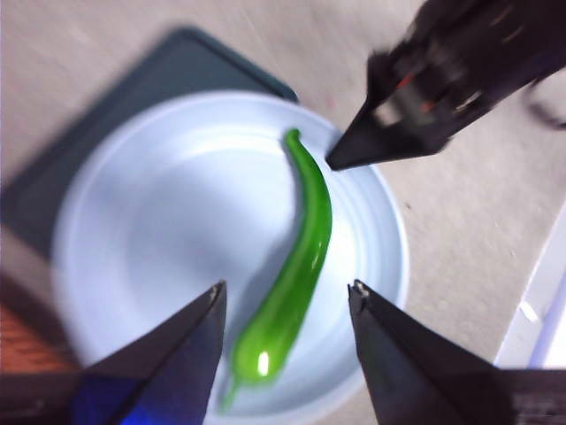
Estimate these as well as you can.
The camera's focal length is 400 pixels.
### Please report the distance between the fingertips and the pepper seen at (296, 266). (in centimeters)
Around 12.7cm, I'd say.

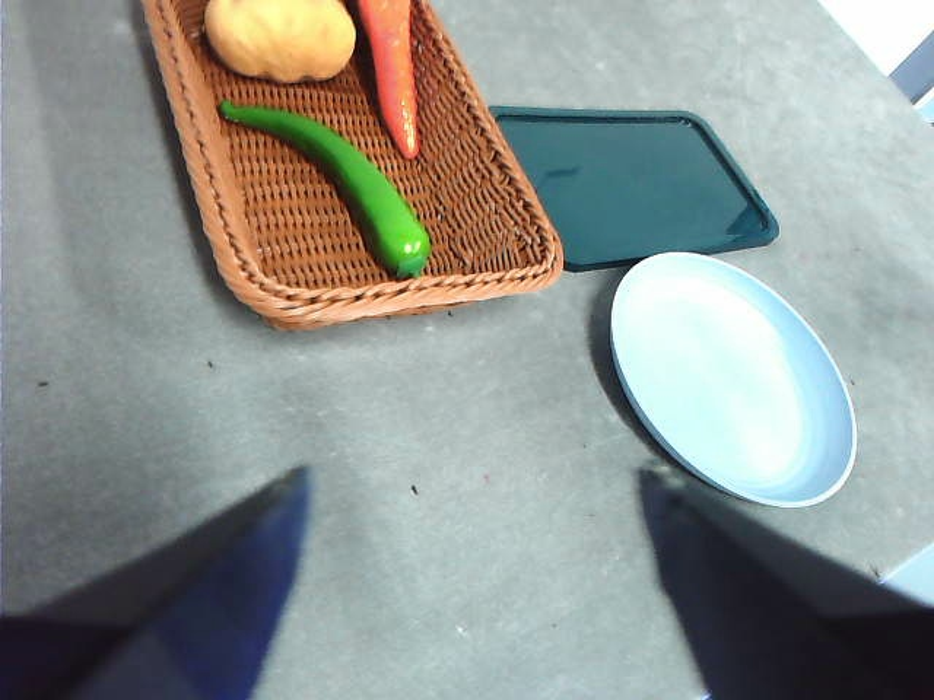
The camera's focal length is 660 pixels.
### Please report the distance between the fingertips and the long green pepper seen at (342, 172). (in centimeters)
Around 30.6cm, I'd say.

